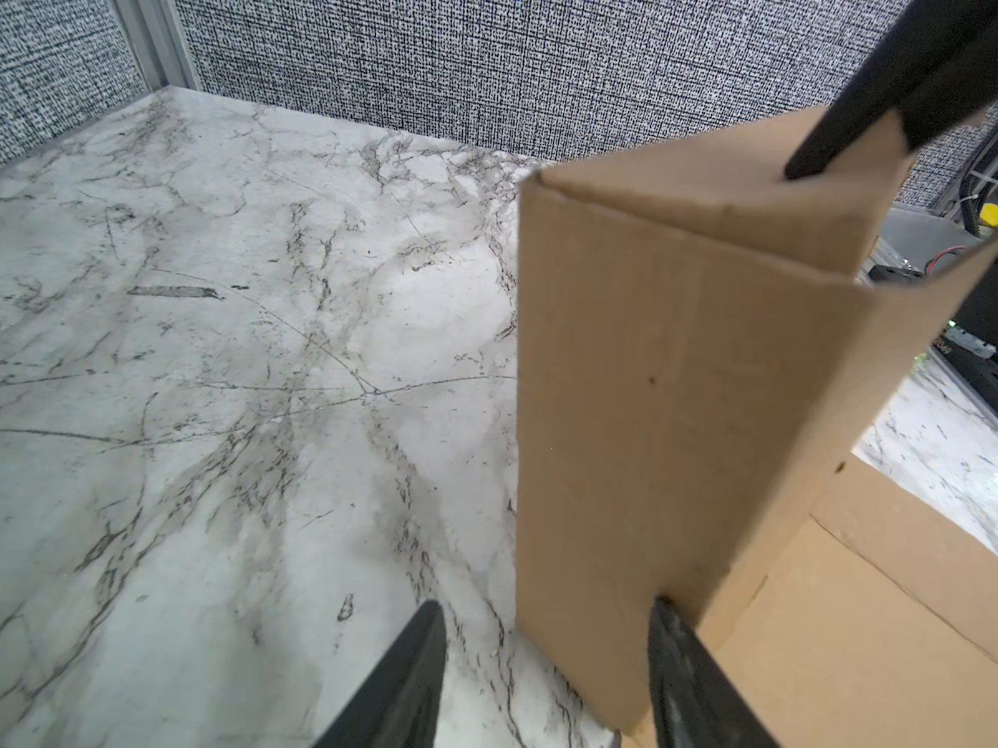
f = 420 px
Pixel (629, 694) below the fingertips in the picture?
yes
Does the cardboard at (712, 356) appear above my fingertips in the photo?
yes
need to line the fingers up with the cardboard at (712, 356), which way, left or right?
right
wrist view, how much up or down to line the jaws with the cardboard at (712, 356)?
up by 63 mm
